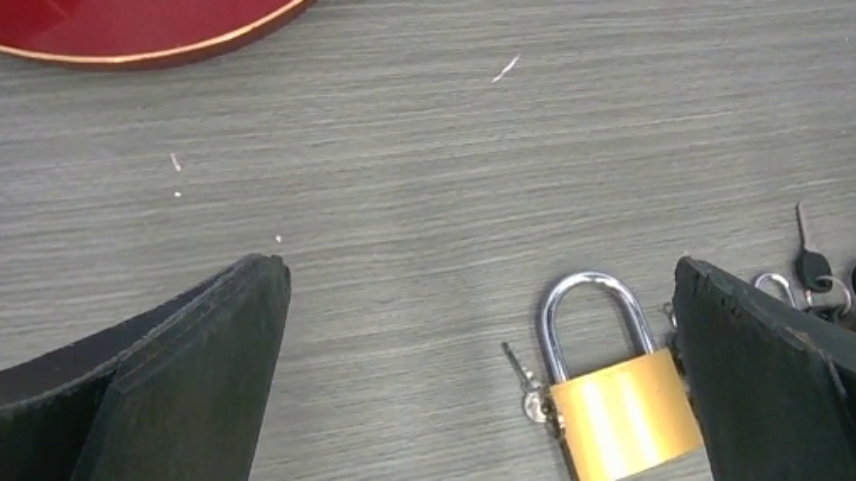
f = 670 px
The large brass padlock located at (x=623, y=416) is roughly 0.065m across.
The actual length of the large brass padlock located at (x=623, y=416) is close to 0.098m.
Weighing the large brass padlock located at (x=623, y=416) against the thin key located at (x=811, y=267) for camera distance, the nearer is the large brass padlock.
